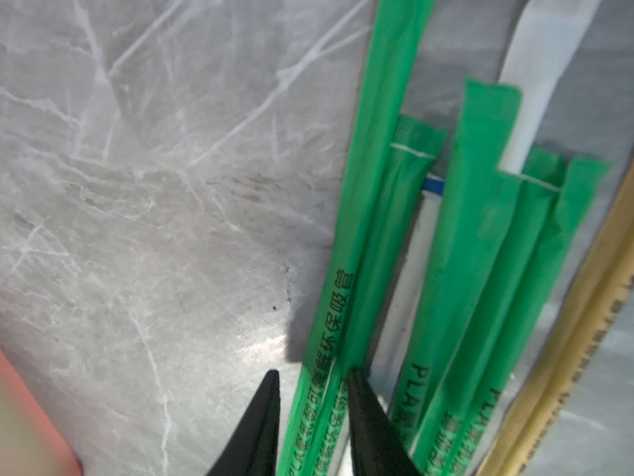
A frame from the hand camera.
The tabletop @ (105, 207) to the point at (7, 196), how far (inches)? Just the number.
1.9
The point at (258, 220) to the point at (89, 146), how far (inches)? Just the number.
2.7
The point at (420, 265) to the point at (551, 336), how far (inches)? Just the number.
1.9
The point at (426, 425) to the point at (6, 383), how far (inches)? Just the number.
7.6
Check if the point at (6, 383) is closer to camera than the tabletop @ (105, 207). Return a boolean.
False
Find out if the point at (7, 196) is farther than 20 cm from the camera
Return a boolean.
False
